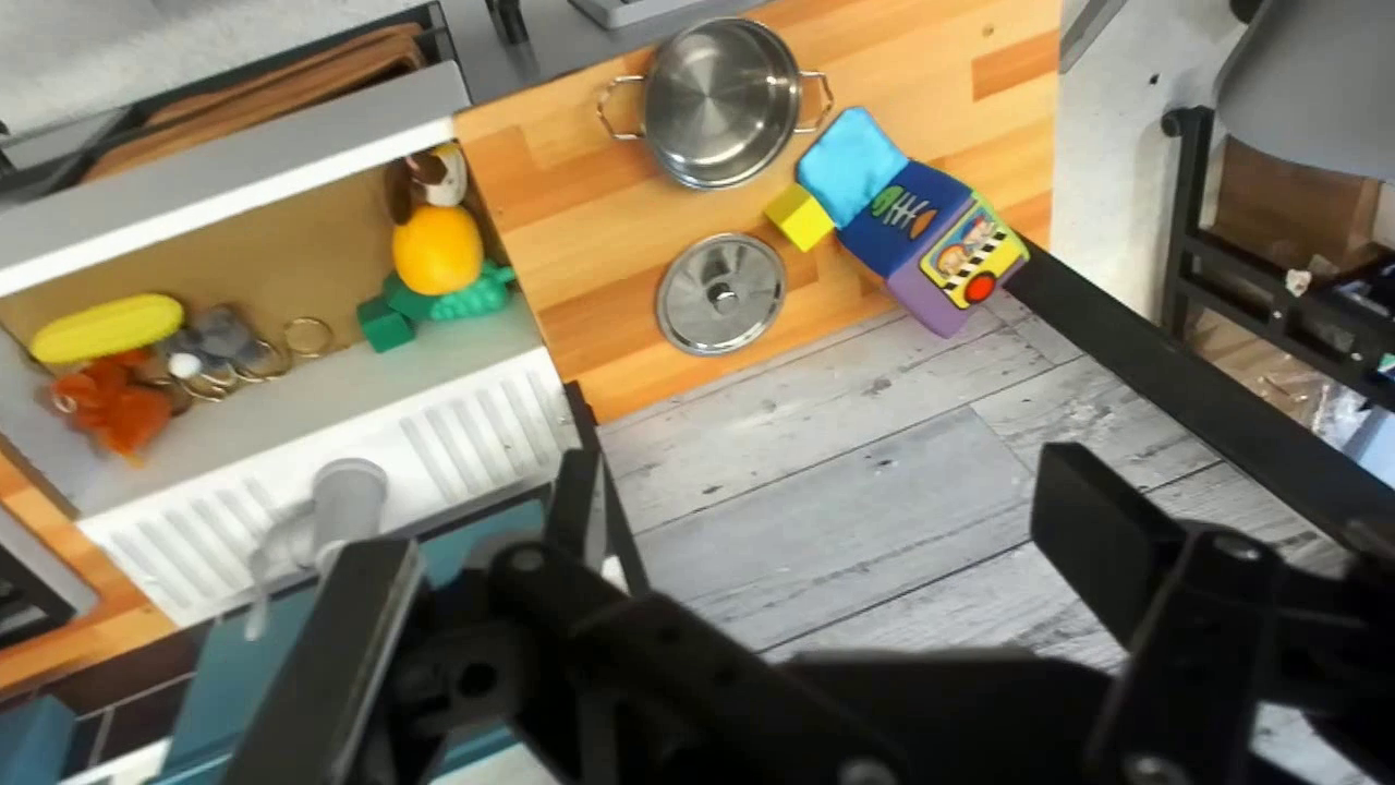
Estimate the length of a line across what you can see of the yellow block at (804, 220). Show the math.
Real span ≈ 4.0 cm
Opposite edges: (779, 196), (822, 238)
Apparent span = √((822 - 779)² + (238 - 196)²) = 60 px
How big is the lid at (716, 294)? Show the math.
Real span ≈ 9.1 cm
Opposite edges: (658, 294), (784, 294)
Apparent span = 784 - 658 = 126 px
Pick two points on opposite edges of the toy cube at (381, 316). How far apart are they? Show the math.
Real span ≈ 3.8 cm
Opposite edges: (372, 299), (396, 345)
Apparent span = √((396 - 372)² + (345 - 299)²) = 52 px
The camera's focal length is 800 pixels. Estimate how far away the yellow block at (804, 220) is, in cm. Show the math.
Distance from the camera = focal length × real span / apparent span = 800 × 4.0 / 60 = 53.3 cm
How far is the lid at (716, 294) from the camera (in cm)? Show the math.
Distance from the camera = focal length × real span / apparent span = 800 × 9.1 / 126 = 57.8 cm
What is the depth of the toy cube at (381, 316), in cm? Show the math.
Distance from the camera = focal length × real span / apparent span = 800 × 3.8 / 52 = 58.5 cm
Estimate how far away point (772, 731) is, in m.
0.07
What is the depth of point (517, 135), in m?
0.46
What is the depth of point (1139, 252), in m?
1.45
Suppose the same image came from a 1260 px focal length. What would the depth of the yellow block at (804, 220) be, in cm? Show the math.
Distance from the camera = focal length × real span / apparent span = 1260 × 4.0 / 60 = 84.0 cm
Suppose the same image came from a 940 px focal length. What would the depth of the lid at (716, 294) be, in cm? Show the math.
Distance from the camera = focal length × real span / apparent span = 940 × 9.1 / 126 = 67.9 cm
